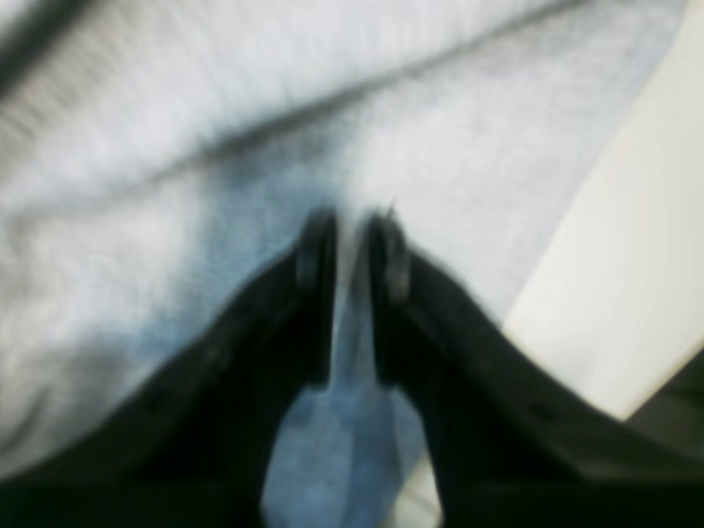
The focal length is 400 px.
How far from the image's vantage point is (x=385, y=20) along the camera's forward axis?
0.102 metres

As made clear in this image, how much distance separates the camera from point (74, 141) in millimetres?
98

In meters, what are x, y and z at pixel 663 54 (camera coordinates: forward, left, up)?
(0.112, -0.089, 0.060)

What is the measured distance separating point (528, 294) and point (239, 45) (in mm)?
106

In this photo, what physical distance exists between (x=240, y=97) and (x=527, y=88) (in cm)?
7.5

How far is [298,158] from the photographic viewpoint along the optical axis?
0.345 ft

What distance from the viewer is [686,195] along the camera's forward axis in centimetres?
12.5

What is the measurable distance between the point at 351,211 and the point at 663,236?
0.336 feet

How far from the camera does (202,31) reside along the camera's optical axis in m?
0.097

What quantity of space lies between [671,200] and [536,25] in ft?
0.234

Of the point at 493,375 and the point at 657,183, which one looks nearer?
the point at 493,375

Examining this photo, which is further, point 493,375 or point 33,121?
point 33,121

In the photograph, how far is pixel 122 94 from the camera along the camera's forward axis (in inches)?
3.81

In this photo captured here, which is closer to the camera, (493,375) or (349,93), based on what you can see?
(493,375)

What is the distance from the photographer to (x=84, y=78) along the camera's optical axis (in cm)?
9.5

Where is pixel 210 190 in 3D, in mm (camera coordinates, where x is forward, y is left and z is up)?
(105, 37, 19)

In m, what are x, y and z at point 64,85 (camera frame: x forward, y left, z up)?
(0.095, 0.068, 0.042)

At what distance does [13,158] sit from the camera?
9.7 centimetres

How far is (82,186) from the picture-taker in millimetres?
100

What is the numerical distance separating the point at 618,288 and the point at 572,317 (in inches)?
0.71

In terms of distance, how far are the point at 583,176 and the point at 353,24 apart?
0.253ft
